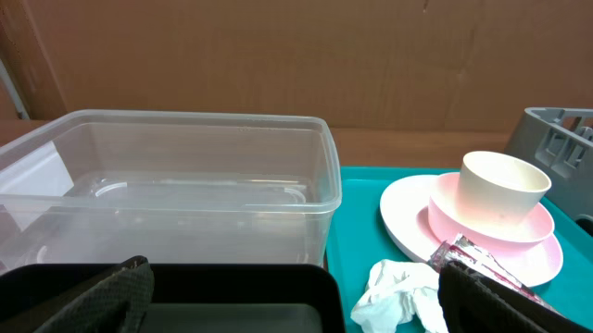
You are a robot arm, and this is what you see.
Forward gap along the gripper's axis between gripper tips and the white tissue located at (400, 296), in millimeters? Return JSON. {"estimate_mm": 89}
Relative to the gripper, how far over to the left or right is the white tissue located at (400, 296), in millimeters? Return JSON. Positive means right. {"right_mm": 78}
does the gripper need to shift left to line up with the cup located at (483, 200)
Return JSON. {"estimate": false}
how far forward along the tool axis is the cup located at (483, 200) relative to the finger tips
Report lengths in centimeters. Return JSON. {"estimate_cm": 17.6}
